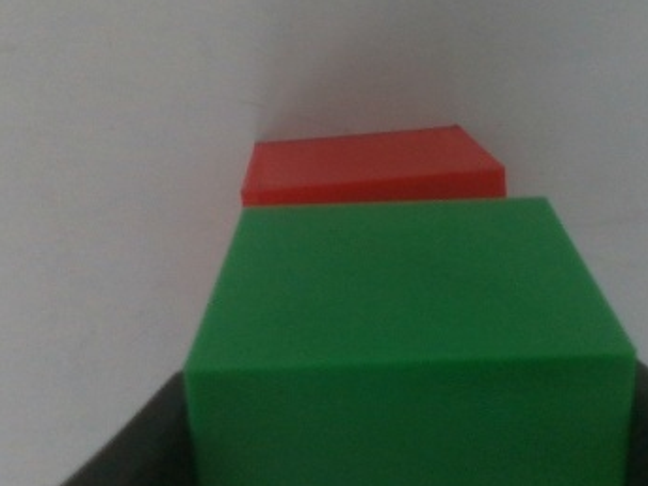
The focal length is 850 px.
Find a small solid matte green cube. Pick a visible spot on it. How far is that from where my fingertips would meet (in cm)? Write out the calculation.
Where the fingertips would meet: pixel (424, 424), depth ≈ 11.9 cm
Small solid matte green cube: pixel (407, 375), depth ≈ 9.4 cm
Forward = object depth − fingertip depth = 9.4 − 11.9 = -2.5 cm
Right of the fingertips ≈ -0.3 cm
Down from the fingertips ≈ -1.1 cm
Distance = √(forward² + right² + down²) = √((-2.5)² + (-0.3)² + (-1.1)²) = 2.7 cm
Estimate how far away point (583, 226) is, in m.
0.200
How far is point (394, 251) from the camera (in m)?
0.123
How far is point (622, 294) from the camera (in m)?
0.206
